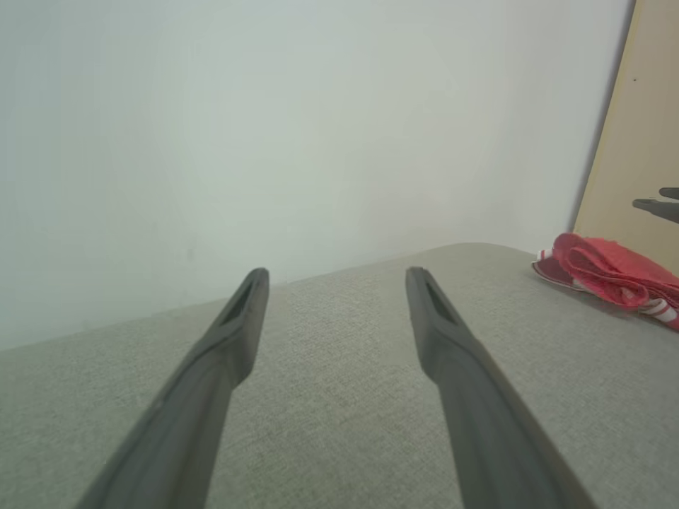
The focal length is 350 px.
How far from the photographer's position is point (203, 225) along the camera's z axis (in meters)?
0.426

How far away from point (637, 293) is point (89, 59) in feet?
1.847

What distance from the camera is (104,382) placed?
0.182 meters

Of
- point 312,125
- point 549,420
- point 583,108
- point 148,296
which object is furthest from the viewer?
point 583,108

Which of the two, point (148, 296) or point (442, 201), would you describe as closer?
point (148, 296)

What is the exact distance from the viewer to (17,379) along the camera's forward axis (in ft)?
0.583

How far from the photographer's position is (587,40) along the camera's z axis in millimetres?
890

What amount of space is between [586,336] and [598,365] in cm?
4.6

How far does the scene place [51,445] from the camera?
0.453 ft

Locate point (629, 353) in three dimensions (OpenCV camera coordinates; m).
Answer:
(0.225, 0.077, 0.257)

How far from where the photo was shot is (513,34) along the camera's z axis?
690mm

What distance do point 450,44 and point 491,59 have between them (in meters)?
0.128

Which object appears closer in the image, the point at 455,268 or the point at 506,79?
the point at 455,268

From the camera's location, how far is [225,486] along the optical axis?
13.0 cm

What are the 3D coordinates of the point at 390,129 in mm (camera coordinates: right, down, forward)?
(85, -207, 574)

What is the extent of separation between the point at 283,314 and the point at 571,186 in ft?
3.818

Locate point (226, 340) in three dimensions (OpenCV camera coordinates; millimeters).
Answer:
(-25, 19, 74)

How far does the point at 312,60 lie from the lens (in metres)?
0.456

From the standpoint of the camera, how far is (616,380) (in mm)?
223

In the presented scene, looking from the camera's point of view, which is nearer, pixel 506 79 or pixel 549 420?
pixel 549 420

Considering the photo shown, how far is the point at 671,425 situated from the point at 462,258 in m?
0.294

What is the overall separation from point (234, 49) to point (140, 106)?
12.7cm

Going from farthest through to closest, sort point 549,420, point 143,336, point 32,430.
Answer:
point 143,336 → point 549,420 → point 32,430
